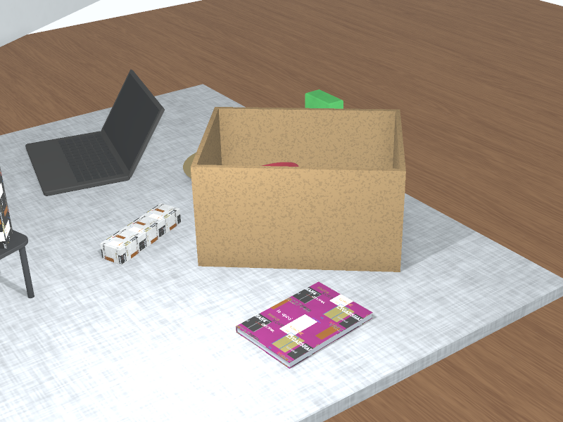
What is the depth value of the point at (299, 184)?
1.6 m.
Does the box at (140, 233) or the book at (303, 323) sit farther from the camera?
The box.
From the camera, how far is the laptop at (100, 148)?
2.2 m.
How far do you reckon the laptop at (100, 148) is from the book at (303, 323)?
0.9 m.
